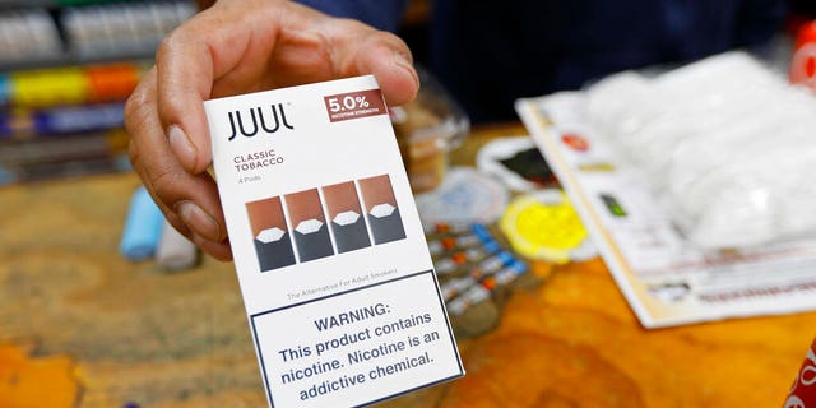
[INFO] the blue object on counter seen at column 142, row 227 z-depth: 0.532 meters
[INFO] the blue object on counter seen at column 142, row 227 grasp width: 0.022 meters
